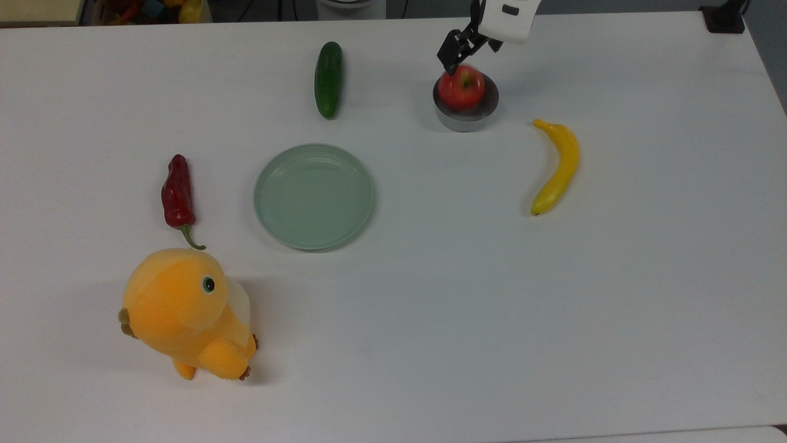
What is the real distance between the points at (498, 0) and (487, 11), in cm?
1.9
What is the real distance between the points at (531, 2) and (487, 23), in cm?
6.3
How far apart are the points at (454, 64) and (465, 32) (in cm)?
7.1
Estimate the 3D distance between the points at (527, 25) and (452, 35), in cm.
12.8
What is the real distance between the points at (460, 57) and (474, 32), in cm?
5.1
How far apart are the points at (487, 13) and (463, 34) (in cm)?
10.3
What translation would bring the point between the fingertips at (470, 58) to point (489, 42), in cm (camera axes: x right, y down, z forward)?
3.3, -2.9, 0.7
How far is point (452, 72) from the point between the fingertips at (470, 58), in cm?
4.9
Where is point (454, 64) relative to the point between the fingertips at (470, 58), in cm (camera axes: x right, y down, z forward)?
-3.1, 2.1, -4.3
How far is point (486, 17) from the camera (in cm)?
69.0
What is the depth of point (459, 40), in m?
0.785
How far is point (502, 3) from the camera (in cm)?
69.2
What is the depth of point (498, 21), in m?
0.690
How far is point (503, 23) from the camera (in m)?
0.691
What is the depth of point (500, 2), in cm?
69.0
